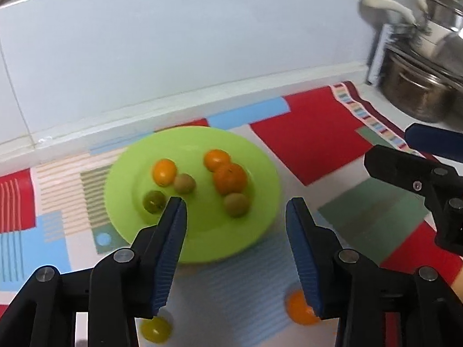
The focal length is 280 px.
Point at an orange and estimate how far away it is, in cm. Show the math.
Position in the image: (230, 177)
Opposite edges: (213, 182), (246, 175)
Apparent size = √((246 − 213)² + (182 − 175)²) = 34 px
Real size ≈ 4.0 cm
Depth = focal length × real size ÷ apparent size = 280 × 4.0 ÷ 34 = 32.9 cm
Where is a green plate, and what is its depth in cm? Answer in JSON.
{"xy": [215, 235], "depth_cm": 28.5}
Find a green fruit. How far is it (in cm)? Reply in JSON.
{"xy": [238, 203], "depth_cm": 30.6}
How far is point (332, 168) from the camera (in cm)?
39.4
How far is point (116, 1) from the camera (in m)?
0.28
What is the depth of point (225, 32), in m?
0.39
